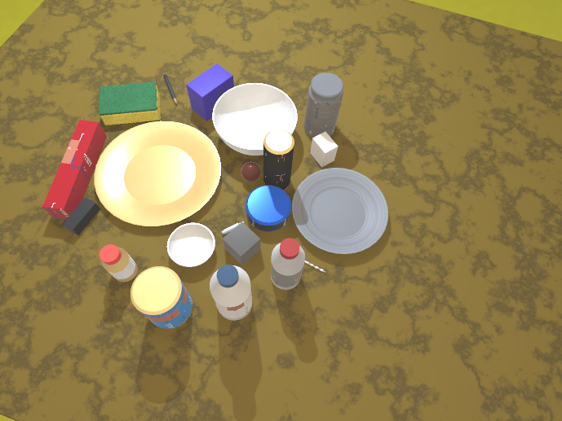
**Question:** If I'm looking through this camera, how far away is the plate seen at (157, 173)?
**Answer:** around 81.7 centimeters

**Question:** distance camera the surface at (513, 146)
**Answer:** around 88.7 centimeters

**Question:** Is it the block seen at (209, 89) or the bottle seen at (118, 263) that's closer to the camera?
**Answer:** the bottle

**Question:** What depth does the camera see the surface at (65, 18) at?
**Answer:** around 100.9 centimeters

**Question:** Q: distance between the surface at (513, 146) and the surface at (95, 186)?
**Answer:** around 86.7 centimeters

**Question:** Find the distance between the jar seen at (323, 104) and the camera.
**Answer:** around 77.5 centimeters

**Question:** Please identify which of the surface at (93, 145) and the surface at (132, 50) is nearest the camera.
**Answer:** the surface at (93, 145)

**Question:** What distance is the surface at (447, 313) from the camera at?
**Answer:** around 71.4 centimeters

